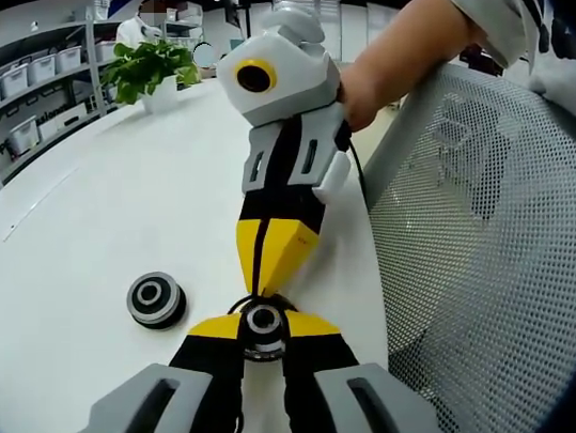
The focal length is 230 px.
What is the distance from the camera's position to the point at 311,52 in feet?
0.40

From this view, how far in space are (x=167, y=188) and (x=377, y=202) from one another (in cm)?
26.2

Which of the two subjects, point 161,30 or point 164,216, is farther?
point 161,30

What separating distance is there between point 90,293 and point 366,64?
34.9 cm

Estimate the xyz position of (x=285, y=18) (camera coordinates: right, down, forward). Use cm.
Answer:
(0.1, -13.0, 10.7)

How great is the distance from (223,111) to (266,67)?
505 millimetres

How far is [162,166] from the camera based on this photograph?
1.024ft

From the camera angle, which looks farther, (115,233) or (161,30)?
(161,30)

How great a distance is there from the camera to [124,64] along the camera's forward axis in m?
0.46

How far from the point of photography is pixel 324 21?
375.9 centimetres

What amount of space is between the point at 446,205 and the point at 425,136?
0.09 m

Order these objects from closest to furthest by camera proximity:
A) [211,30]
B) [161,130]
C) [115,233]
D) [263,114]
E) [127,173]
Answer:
[263,114]
[115,233]
[127,173]
[161,130]
[211,30]

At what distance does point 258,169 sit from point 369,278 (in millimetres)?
121

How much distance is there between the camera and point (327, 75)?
12.4 cm

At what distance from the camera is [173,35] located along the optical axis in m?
2.67

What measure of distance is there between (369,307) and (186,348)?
0.13 meters

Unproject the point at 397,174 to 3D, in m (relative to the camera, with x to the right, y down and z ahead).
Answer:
(0.127, -0.047, 0.238)

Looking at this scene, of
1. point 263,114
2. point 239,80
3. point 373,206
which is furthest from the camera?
point 373,206

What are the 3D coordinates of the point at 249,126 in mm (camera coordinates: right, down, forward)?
(-78, -186, 438)

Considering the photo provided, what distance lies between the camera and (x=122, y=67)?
459mm

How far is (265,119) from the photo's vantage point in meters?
0.16

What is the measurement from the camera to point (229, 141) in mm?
378

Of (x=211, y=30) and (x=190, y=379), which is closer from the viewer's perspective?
(x=190, y=379)
